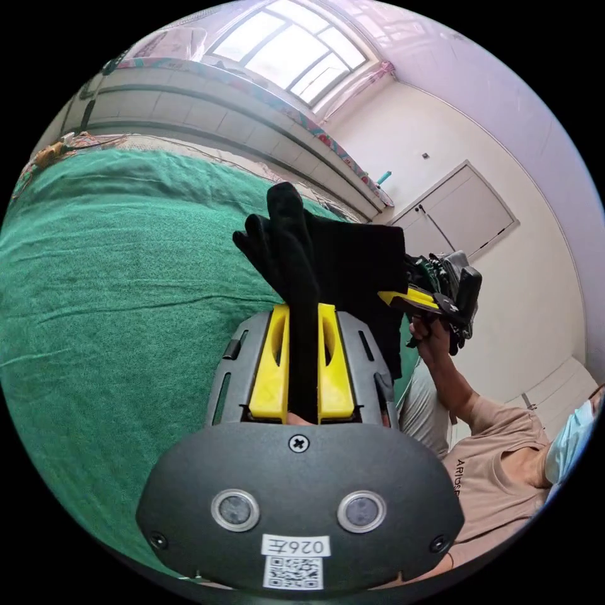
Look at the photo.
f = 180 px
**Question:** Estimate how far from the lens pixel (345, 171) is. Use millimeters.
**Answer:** Roughly 1394mm from the viewpoint.

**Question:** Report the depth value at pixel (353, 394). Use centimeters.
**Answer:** Roughly 6.7cm.

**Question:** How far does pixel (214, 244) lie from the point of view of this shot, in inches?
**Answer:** Roughly 9.9in from the viewpoint.

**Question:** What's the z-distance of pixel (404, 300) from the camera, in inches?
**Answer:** About 8.6in from the camera.

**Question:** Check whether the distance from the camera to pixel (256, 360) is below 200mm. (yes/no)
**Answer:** Yes

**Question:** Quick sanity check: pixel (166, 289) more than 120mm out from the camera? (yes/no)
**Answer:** Yes

